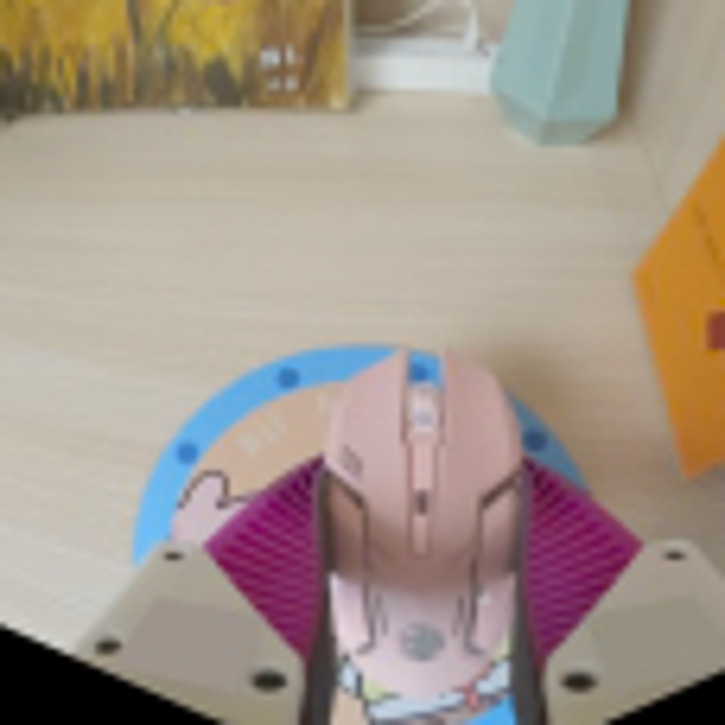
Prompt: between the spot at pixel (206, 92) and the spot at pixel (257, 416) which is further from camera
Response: the spot at pixel (206, 92)

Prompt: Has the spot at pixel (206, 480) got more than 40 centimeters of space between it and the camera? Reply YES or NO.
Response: NO

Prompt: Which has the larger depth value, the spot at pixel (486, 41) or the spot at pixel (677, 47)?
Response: the spot at pixel (486, 41)

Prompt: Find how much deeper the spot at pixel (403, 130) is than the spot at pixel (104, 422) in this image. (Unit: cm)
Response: about 11.3 centimeters

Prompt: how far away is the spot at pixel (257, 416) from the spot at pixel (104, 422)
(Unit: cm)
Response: about 8.5 centimeters

